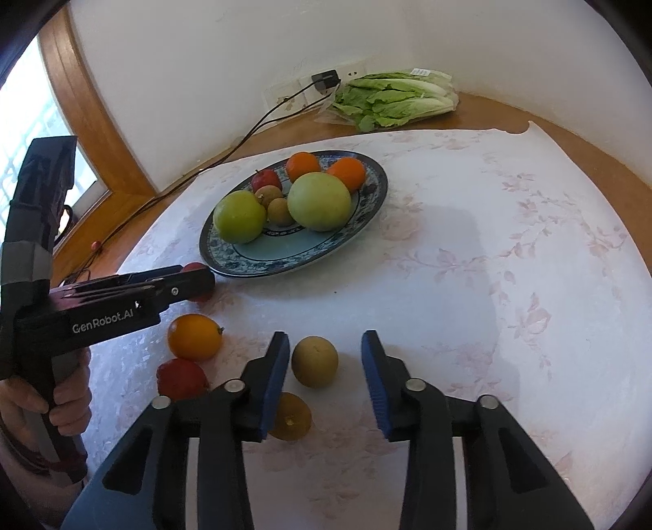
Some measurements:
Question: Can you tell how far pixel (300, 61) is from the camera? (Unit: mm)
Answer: Looks like 434 mm.

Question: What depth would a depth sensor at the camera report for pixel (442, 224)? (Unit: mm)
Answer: I'd estimate 168 mm.

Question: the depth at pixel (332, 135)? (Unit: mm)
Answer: About 354 mm from the camera.

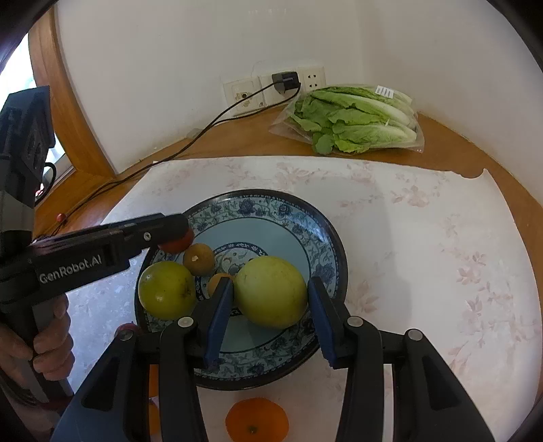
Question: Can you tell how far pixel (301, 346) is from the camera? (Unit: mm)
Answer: Looks like 110 mm.

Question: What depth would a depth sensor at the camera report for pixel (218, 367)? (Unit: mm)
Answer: I'd estimate 111 mm.

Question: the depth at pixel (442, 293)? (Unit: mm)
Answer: About 117 mm from the camera.

